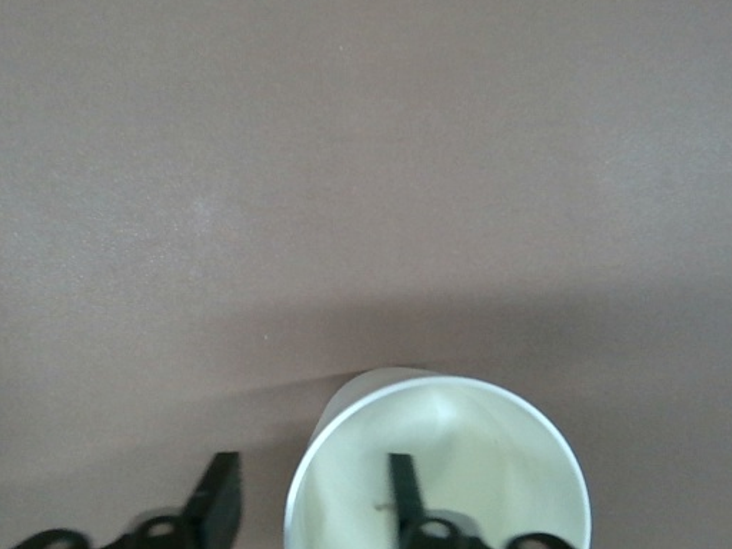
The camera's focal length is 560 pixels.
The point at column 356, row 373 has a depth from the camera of 8.5 in.
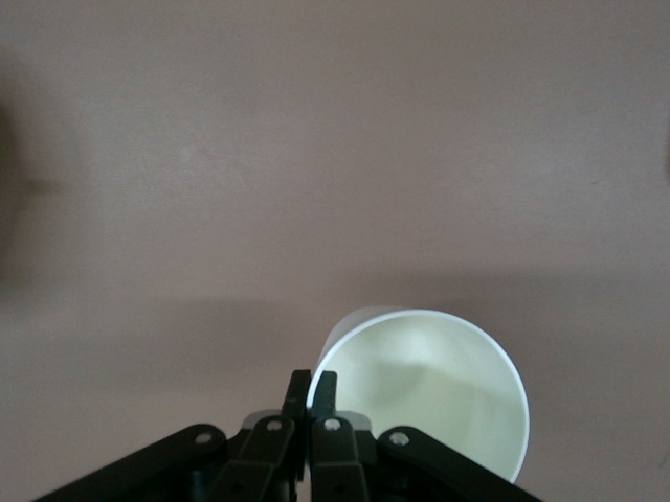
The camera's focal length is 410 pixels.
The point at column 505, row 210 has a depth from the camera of 13.4 in.
